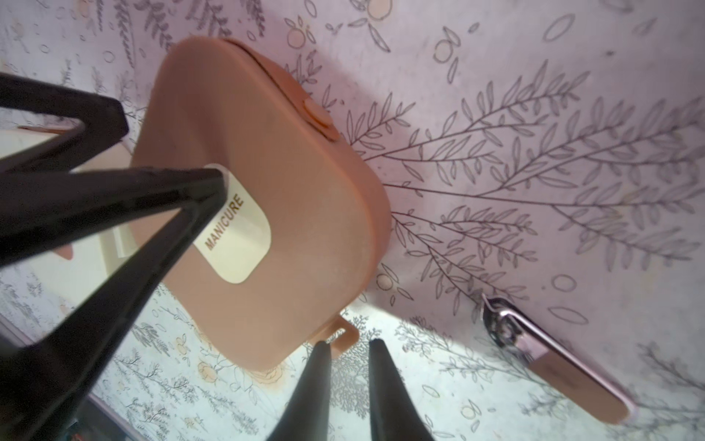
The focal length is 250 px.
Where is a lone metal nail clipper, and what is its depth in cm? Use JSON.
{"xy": [535, 344], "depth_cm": 8.2}
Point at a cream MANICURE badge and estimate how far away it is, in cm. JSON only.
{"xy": [235, 236], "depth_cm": 9.9}
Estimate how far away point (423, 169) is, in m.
0.09
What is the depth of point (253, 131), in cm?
8.3
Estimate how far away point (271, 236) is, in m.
0.09
